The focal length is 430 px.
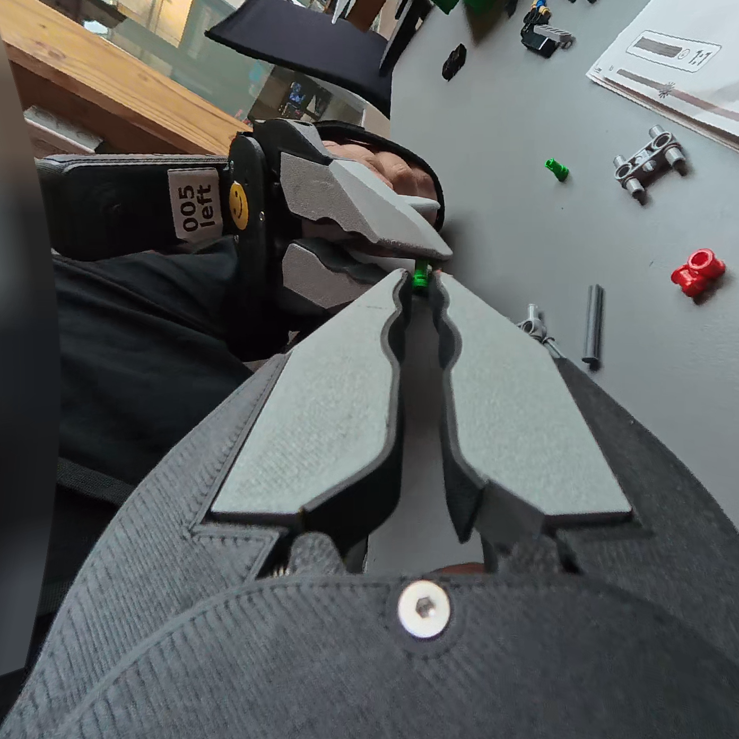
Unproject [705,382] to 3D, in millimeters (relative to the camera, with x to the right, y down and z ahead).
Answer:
(97, 3, 113)

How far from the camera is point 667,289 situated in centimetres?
12.9

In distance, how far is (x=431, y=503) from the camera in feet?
0.672

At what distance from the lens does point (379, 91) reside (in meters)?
0.999

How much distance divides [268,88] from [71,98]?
4.129 meters

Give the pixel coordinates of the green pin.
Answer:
[419, 275]

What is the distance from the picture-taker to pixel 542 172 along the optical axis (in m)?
0.203

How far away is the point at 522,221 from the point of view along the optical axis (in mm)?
207

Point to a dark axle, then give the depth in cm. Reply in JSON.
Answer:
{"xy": [592, 324], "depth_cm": 14.6}

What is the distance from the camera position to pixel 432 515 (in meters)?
0.202

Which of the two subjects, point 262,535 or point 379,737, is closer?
point 379,737

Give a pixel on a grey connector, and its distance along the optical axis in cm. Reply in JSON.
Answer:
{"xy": [649, 159], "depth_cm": 14.0}

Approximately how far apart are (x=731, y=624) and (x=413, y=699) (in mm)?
40

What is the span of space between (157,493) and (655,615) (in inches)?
2.79

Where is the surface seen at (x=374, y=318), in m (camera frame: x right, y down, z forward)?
(0.002, -0.014, 0.108)

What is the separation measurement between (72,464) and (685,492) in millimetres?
310

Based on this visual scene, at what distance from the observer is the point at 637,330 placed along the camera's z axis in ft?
0.443

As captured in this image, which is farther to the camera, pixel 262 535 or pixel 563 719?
pixel 262 535

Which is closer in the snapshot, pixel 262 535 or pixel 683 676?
pixel 683 676

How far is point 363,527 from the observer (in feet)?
0.252
